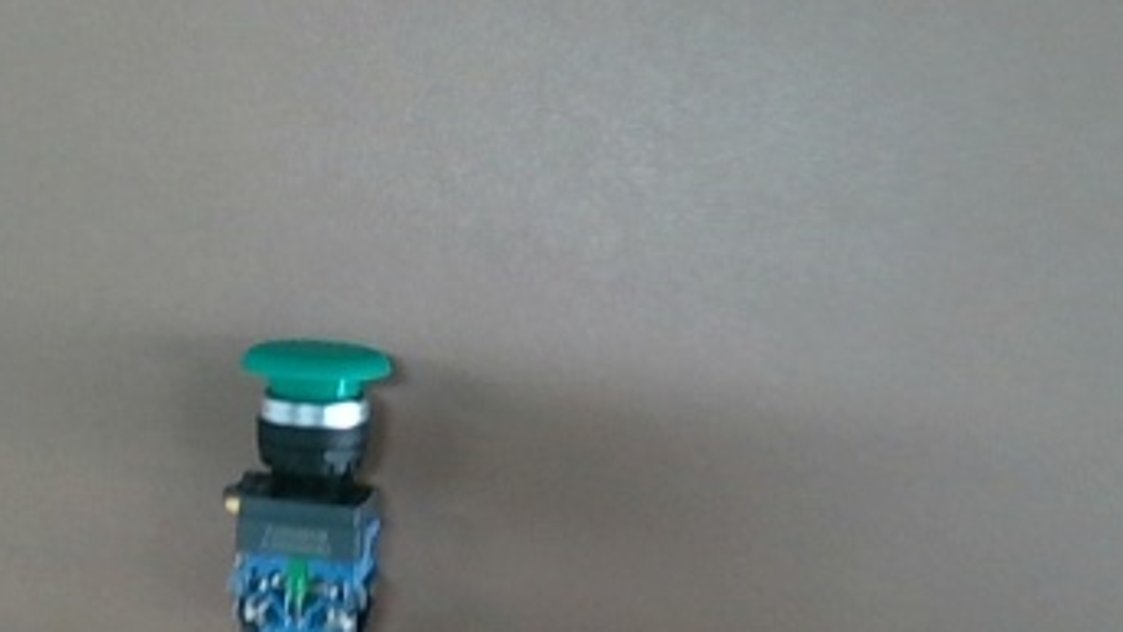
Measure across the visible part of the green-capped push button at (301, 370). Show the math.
True size ≈ 3.6 cm
Edges: (247, 370), (391, 370)
Apparent size = 391 - 247 = 144 px
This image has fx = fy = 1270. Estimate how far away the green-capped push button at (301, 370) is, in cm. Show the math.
Depth = focal length × true size / apparent size = 1270 × 3.6 / 144 = 31.8 cm
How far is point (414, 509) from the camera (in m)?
0.352
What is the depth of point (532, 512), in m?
0.348
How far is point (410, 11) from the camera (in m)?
0.328
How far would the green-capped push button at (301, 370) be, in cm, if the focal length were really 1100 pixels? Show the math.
Depth = focal length × true size / apparent size = 1100 × 3.6 / 144 = 27.5 cm
